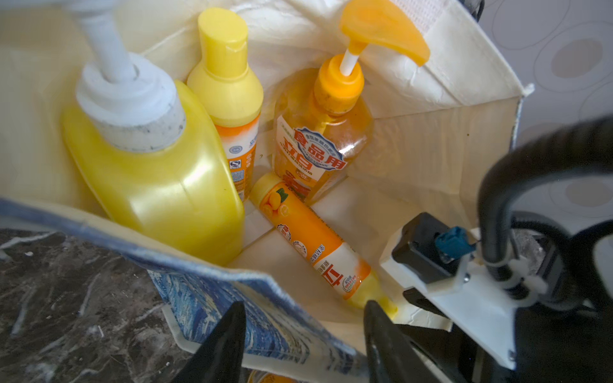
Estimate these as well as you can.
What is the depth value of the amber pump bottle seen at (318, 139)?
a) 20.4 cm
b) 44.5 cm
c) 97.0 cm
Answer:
a)
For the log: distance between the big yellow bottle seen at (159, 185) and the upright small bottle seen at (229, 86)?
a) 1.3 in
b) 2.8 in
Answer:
b)
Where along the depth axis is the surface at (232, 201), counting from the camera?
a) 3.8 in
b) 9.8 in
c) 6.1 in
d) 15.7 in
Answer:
c)
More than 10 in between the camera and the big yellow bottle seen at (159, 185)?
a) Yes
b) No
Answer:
b)
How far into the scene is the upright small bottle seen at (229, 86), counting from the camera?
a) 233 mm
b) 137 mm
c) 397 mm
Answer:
b)
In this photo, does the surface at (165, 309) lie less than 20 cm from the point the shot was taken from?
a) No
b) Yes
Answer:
a)
